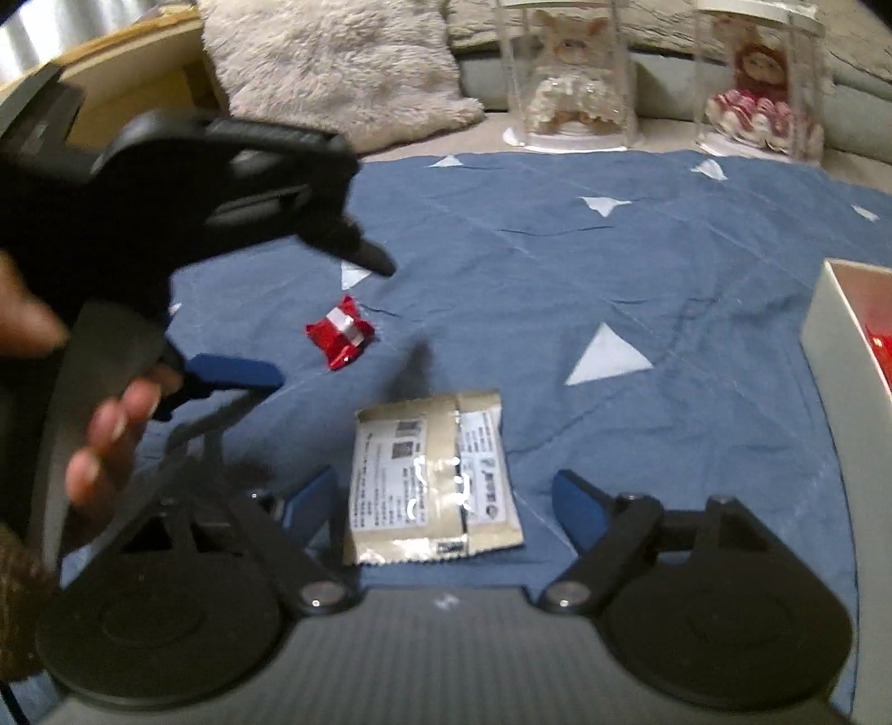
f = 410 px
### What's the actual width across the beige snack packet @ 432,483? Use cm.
6.5 centimeters

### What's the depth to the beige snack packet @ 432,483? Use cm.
15.6 centimeters

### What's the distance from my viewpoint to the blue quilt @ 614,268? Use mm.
230 millimeters

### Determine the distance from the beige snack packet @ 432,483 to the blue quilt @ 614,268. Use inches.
6.6 inches

